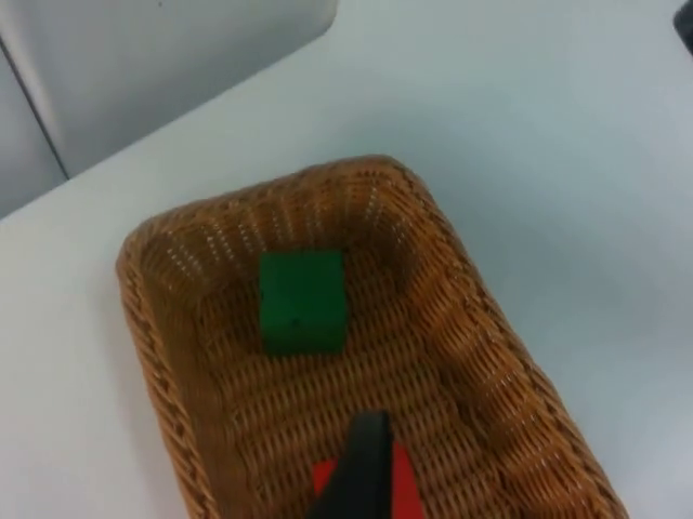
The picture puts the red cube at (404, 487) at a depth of 13.1 inches.
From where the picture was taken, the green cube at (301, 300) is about 15.1 inches away.
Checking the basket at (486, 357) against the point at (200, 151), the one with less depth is the basket at (486, 357).
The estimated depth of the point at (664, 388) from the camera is 17.1 inches.
